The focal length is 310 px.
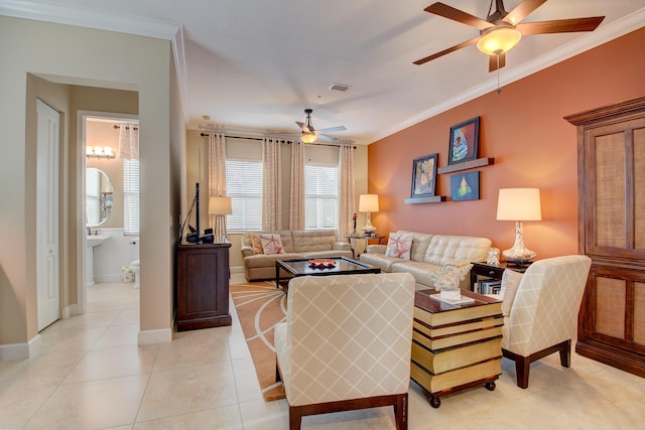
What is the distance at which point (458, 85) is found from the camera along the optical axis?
14.0ft

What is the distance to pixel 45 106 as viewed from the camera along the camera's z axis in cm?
329

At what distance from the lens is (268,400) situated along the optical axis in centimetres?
206

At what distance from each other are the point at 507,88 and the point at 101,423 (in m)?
5.10

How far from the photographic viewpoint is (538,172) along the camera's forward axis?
3.61 m

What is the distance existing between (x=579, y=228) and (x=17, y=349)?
494 cm

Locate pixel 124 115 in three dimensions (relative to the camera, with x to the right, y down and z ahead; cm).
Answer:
(-245, -124, 389)

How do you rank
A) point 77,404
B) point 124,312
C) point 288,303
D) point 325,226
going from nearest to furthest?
1. point 288,303
2. point 77,404
3. point 124,312
4. point 325,226

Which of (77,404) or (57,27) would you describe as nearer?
(77,404)

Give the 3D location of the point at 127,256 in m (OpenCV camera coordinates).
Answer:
(-3.57, 0.76, 5.75)

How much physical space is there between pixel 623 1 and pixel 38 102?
5380 millimetres

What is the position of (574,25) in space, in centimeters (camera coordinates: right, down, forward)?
(170, -128, 212)

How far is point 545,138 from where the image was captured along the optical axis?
139 inches

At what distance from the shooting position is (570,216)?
326 centimetres

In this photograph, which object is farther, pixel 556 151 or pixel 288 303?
pixel 556 151

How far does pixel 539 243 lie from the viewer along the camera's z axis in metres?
3.58

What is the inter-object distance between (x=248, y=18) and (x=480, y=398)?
11.5 feet

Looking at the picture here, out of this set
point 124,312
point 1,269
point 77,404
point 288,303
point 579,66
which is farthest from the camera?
point 124,312

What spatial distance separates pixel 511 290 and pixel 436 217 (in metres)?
3.00

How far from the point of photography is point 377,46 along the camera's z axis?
3.28 metres

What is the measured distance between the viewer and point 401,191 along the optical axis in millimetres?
6223

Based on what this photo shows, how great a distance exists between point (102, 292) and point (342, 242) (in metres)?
4.45

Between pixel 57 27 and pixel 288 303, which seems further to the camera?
pixel 57 27
